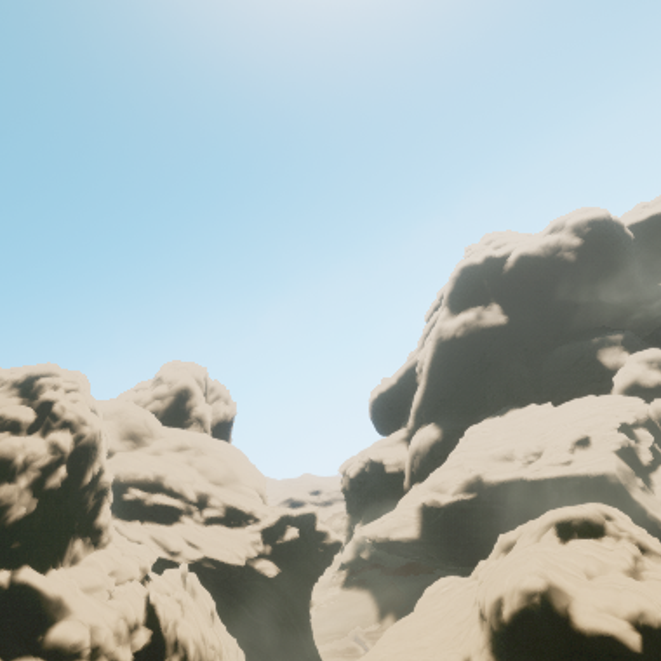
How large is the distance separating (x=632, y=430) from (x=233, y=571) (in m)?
47.8

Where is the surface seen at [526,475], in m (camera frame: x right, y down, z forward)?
(21.09, 15.94, 68.73)

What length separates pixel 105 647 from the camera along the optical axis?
35.0 metres

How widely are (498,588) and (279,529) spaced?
121 ft

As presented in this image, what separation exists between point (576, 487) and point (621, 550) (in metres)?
31.8

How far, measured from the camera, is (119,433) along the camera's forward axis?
248 feet

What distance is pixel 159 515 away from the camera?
63605mm

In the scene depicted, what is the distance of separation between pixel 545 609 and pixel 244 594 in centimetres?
3875

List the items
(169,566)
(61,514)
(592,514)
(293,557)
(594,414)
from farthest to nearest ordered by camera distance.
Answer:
(594,414)
(293,557)
(169,566)
(61,514)
(592,514)

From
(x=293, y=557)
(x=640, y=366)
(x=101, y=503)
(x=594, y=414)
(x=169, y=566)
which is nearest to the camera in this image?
(x=101, y=503)

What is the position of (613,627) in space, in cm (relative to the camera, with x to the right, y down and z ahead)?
(1227, 1316, 2875)

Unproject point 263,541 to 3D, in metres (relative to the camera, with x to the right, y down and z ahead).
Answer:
(-8.00, 23.06, 63.14)

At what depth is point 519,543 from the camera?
128 ft

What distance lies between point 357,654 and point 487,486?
32630mm

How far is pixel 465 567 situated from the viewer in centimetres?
7854

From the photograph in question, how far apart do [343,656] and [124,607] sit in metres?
54.4

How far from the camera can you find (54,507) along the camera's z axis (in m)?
40.2

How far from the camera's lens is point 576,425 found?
242 ft

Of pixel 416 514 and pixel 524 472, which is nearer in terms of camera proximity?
pixel 524 472

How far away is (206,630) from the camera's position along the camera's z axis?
139ft

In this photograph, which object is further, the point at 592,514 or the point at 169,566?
the point at 169,566

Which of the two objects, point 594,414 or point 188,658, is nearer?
point 188,658

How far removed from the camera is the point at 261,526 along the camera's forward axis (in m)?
64.4
